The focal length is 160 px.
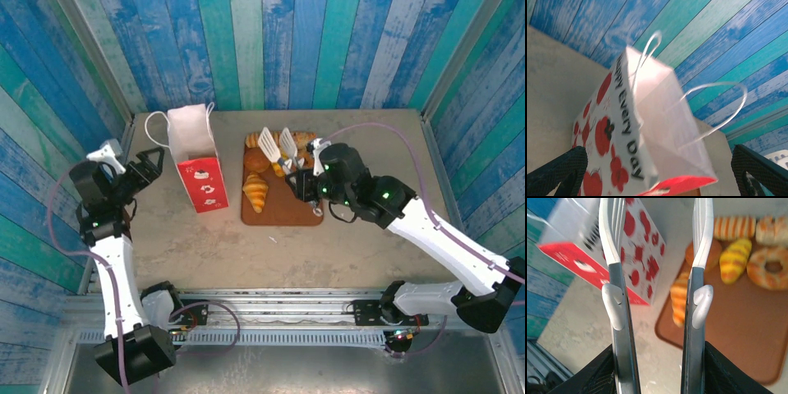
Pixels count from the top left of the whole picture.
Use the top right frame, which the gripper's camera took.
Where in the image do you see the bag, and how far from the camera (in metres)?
[649, 122], 0.350 metres

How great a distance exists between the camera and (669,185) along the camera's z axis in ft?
0.648

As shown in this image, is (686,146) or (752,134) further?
(752,134)

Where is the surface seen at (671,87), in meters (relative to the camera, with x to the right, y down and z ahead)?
(0.026, -0.021, 0.312)

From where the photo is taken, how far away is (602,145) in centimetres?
22.6

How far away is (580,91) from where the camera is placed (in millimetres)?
461

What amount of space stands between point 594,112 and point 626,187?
146 millimetres

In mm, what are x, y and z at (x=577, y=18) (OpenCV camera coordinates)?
(-245, -242, 479)

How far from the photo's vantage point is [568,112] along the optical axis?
40.5 cm

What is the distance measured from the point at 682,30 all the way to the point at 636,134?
1.504 ft

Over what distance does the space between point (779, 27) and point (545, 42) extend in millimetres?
763

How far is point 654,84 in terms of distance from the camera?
0.341 meters

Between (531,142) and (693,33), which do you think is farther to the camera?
(693,33)

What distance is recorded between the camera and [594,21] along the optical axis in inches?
19.25

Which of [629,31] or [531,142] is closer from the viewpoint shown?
[531,142]

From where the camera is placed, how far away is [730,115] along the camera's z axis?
89.7 cm

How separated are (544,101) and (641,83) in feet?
0.809

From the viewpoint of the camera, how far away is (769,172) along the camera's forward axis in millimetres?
64
